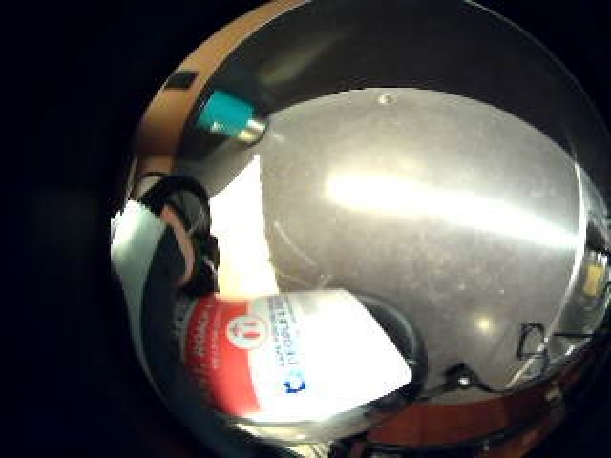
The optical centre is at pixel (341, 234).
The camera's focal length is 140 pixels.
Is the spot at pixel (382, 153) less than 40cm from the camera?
yes
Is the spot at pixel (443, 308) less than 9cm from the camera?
no
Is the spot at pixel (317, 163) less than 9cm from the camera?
no
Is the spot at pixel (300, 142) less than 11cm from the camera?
no
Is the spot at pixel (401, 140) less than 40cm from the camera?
yes
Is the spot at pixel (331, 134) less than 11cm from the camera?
no
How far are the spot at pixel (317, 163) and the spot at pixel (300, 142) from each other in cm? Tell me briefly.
7.1cm
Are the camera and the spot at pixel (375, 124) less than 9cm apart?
no
